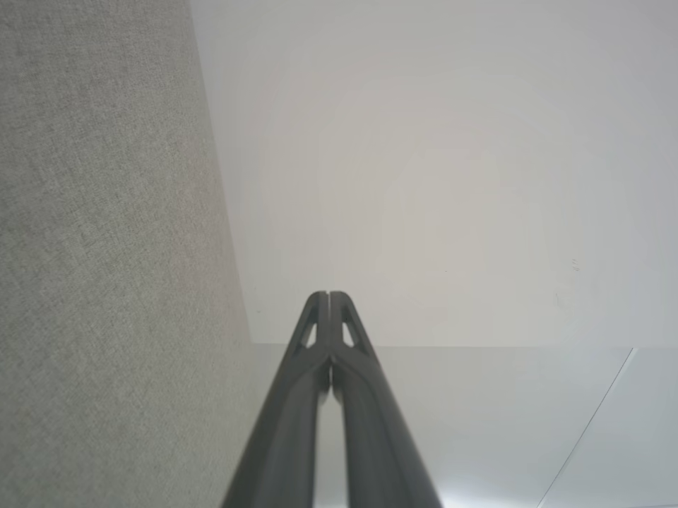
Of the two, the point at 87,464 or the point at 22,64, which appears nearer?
the point at 22,64

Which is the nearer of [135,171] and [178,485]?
[135,171]

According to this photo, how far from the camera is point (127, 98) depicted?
0.20 meters

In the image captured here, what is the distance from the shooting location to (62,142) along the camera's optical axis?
6.13 inches

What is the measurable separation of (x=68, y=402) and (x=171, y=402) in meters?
0.11

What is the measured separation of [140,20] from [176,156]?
0.308 feet

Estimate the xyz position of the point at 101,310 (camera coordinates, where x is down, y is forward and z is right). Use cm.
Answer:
(3.0, 18.2, -12.8)

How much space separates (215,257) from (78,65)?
213 mm

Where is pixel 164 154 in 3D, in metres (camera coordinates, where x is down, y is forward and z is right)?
(-0.073, 0.248, -0.129)

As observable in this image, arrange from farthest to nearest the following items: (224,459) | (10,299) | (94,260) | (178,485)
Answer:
1. (224,459)
2. (178,485)
3. (94,260)
4. (10,299)

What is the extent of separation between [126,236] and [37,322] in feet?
0.23

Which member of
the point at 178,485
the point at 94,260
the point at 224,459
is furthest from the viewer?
the point at 224,459

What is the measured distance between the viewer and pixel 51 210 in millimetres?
151

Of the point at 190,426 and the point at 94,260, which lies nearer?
the point at 94,260

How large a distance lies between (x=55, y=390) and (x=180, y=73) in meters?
0.25

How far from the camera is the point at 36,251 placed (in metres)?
0.14

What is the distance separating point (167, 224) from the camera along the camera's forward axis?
0.25m

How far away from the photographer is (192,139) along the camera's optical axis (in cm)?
29.9

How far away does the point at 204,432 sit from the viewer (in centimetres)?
32.2

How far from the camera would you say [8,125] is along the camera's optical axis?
0.13 m

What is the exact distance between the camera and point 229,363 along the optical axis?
399 mm

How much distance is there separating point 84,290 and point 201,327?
150 mm

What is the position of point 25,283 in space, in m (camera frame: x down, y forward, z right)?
(0.012, 0.138, -0.132)
